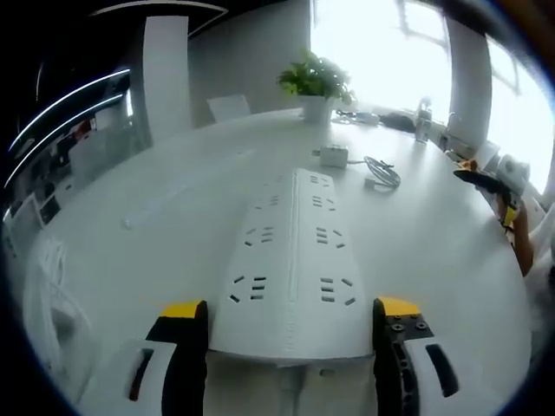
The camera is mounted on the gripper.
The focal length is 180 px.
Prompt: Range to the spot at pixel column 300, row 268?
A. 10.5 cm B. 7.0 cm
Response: A

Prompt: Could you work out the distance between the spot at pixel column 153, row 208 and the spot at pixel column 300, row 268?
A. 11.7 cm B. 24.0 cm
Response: B

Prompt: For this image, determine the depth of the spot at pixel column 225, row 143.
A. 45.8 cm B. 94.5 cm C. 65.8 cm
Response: A

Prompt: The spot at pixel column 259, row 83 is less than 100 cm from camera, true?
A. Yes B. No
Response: B

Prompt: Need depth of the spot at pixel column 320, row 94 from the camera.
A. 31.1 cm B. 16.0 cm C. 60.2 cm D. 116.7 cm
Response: C

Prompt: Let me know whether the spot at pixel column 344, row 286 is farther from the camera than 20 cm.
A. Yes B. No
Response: B

